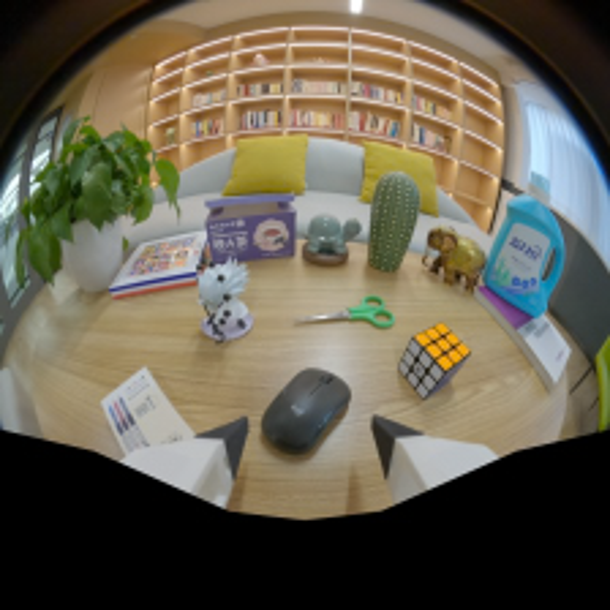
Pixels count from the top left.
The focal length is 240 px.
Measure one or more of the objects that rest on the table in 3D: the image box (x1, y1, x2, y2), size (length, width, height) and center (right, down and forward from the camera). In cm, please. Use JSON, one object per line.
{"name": "black computer mouse", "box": [261, 368, 351, 455], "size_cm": [8.3, 5.1, 3.4], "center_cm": [0.1, 9.4, 19.6]}
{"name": "rubik's cube", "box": [398, 324, 471, 398], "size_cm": [5.6, 5.5, 5.4], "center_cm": [13.7, 6.3, 22.4]}

